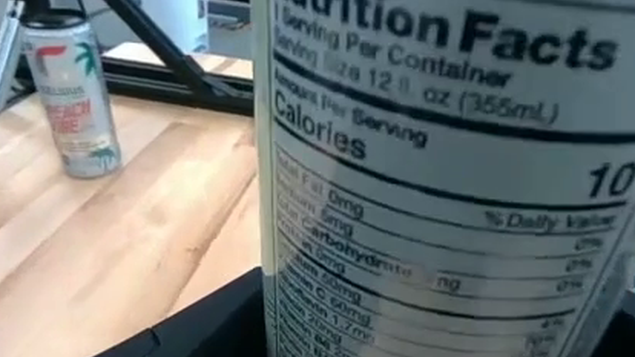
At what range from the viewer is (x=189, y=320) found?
0.259ft

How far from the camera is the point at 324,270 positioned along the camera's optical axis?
0.07 metres

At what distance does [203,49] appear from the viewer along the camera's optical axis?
298.1 cm

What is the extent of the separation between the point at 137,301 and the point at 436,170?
395mm

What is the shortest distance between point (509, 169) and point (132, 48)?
2.852 ft

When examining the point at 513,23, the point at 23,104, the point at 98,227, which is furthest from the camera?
the point at 23,104

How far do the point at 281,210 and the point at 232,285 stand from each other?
0.03 meters

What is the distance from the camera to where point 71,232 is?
46.9 cm

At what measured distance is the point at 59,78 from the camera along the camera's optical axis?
1.559 feet

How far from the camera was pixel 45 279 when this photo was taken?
418 millimetres

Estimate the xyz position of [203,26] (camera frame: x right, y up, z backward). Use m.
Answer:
(-0.634, 0.856, -2.926)

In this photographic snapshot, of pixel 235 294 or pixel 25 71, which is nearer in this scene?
pixel 235 294

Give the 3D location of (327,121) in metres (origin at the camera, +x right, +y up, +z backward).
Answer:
(0.001, 0.006, -0.054)

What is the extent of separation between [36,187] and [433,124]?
0.55 meters

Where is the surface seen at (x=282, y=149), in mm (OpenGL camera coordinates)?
(-4, 4, -63)

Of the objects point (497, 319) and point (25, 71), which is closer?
point (497, 319)

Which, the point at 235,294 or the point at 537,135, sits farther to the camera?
the point at 235,294

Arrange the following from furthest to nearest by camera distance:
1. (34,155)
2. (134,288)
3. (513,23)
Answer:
(34,155)
(134,288)
(513,23)

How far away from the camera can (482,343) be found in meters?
0.06

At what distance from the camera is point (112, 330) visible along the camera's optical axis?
0.38m

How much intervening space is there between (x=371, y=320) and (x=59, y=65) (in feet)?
1.58

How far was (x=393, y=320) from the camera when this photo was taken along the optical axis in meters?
0.06

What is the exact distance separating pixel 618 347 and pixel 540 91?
56mm
